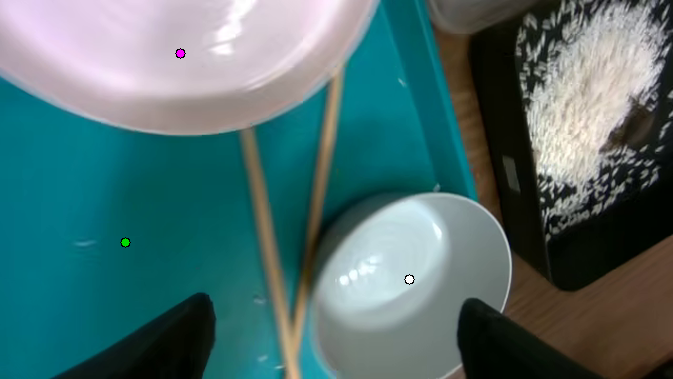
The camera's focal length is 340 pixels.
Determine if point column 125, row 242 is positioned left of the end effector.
Yes
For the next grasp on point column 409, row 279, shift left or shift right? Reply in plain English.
Horizontally, point column 409, row 279 is offset from the gripper to the right.
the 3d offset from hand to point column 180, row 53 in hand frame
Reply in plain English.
The gripper-frame move from the fingertips to point column 180, row 53 is 0.070 metres to the left, 0.060 metres up and 0.094 metres forward.
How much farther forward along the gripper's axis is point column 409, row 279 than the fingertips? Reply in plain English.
The along-axis distance from the fingertips to point column 409, row 279 works out to 0.106 metres.
